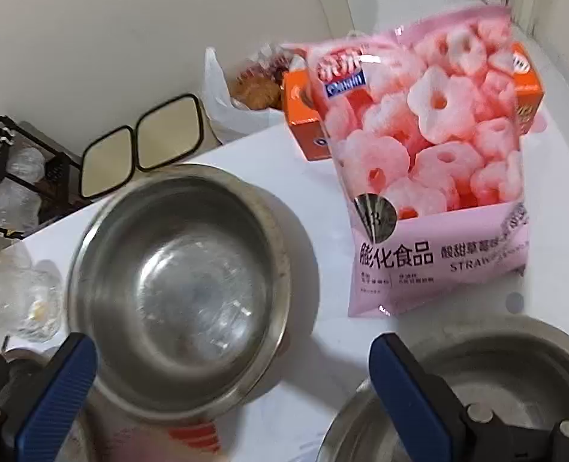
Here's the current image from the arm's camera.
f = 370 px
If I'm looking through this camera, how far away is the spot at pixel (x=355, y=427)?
roughly 18.4 cm
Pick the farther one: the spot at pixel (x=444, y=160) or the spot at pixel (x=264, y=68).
the spot at pixel (x=264, y=68)
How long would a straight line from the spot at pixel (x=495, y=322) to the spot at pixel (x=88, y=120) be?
roughly 109.0 cm
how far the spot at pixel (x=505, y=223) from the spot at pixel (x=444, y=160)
roughly 4.9 cm
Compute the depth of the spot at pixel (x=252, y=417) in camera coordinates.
roughly 23.9 cm
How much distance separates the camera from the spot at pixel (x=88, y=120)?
roughly 93.4 cm
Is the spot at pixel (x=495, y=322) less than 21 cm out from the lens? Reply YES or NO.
YES
